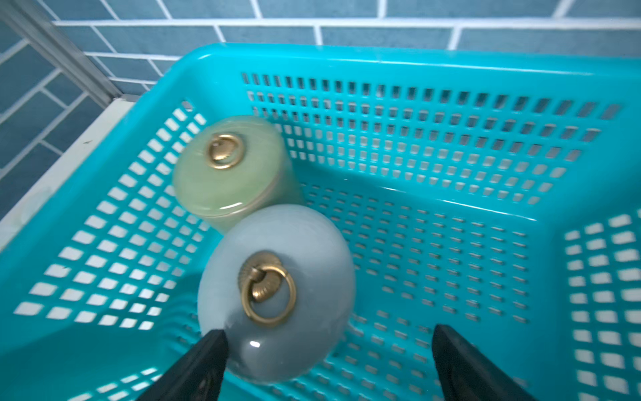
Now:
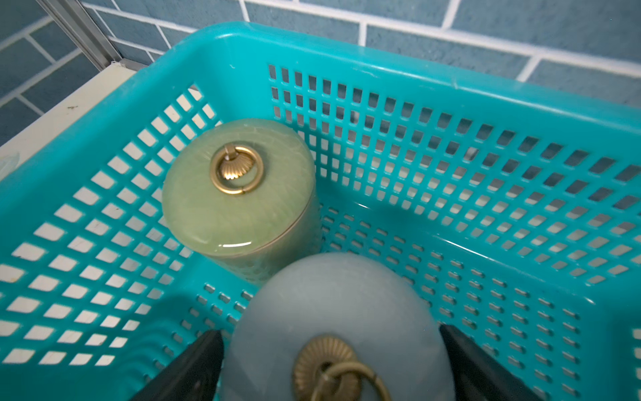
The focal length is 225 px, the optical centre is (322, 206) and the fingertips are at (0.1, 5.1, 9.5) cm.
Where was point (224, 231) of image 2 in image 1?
[220, 197]
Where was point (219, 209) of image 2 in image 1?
[214, 181]
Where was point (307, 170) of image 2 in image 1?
[276, 144]
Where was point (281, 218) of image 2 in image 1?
[260, 181]
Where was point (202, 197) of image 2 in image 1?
[201, 175]
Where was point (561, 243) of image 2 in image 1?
[496, 174]
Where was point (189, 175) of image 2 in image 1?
[191, 161]
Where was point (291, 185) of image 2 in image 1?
[265, 156]
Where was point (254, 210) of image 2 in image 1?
[240, 178]
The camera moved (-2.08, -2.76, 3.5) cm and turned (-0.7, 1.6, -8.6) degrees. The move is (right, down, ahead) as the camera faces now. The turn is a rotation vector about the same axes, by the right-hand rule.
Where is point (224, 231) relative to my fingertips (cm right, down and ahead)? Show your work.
In image 1: (220, 197)
Lens distortion: small
With the camera's turn undone = (220, 197) rotated by (0.7, -1.6, 8.6) degrees = (215, 178)
Disparity in y = 178 − 231 = -53 px
Pixels from centre = 178 − 206 = -28 px
Depth = (focal length × move down − pixels from centre × move ahead) / disparity = (225 × (-2.76) − (-28) × 3.5) / (-53) = (-621 − (-98)) / (-53) = -523 / (-53) = 9.9 cm
Right of the camera = (x − centre x) × depth / focal length = (224 − 322) × 9.9 / 225 = -4.3 cm
Down from the camera = (y − centre y) × depth / focal length = (231 − 206) × 9.9 / 225 = 1.1 cm
Offset = (right, down, depth) − fingertips = (-4.3, 1.1, 9.9) − (0.1, 5.1, 9.5) = (-4.4, -4.0, 0.4) cm
Between the fingers? no
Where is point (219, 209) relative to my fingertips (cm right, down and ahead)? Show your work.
In image 1: (214, 181)
Lens distortion: small
With the camera's turn undone = (214, 181) rotated by (0.7, -1.6, 8.6) degrees = (211, 161)
Disparity in y = 161 − 209 = -48 px
Pixels from centre = 161 − 206 = -45 px
Depth = (focal length × move down − pixels from centre × move ahead) / disparity = (225 × (-2.76) − (-45) × 3.5) / (-48) = (-621 − (-157.5)) / (-48) = -463.5 / (-48) = 9.7 cm
Right of the camera = (x − centre x) × depth / focal length = (219 − 322) × 9.7 / 225 = -4.4 cm
Down from the camera = (y − centre y) × depth / focal length = (209 − 206) × 9.7 / 225 = 0.1 cm
Offset = (right, down, depth) − fingertips = (-4.4, 0.1, 9.7) − (0.1, 5.1, 9.5) = (-4.5, -5.0, 0.2) cm
Between the fingers? no
